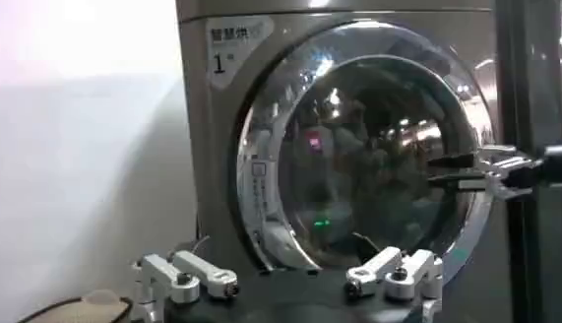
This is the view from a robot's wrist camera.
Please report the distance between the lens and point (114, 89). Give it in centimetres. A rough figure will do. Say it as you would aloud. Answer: one hundred fifteen centimetres
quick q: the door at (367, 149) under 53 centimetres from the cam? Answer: no
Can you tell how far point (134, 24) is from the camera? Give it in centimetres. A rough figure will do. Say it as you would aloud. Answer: one hundred sixteen centimetres
